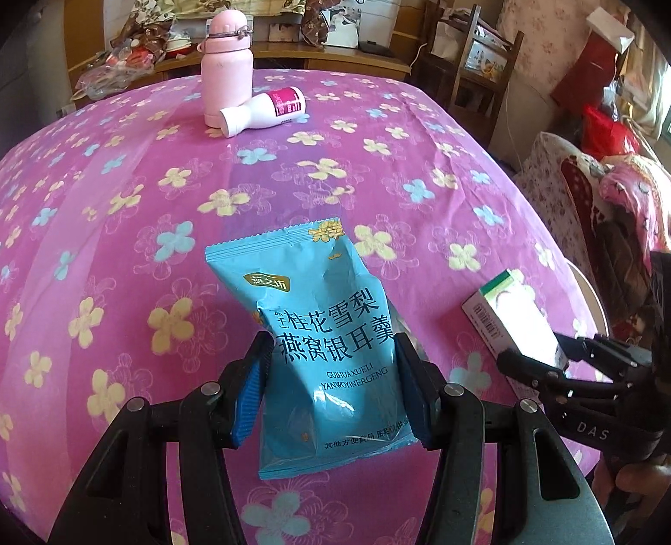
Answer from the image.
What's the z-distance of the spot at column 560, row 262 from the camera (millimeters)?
262 millimeters

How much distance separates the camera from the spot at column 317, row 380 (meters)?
0.093 meters

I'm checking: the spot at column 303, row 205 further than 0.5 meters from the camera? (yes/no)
No

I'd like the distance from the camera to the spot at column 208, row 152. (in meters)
0.262 meters

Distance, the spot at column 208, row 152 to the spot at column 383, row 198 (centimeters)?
20.6 centimeters

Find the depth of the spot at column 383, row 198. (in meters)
0.255 meters

